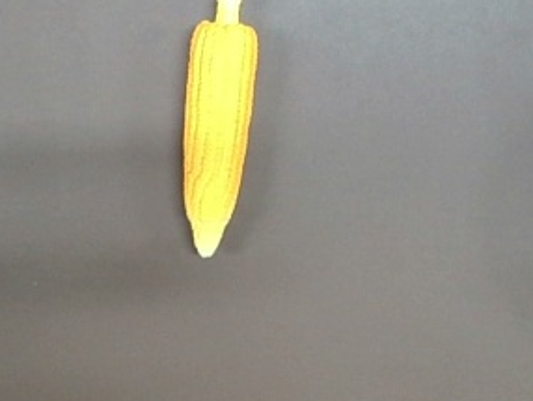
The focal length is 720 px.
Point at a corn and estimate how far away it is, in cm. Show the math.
Location: (224, 47)
Endpoints: (186, 117), (249, 122)
Span in pixels = √((249 − 186)² + (122 − 117)²) = 63 px
Real span ≈ 4.7 cm
Depth = focal length × real span / span in pixels = 720 × 4.7 / 63 = 53.7 cm
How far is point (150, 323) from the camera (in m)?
0.611
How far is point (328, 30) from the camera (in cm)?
55.9
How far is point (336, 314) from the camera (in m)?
0.605
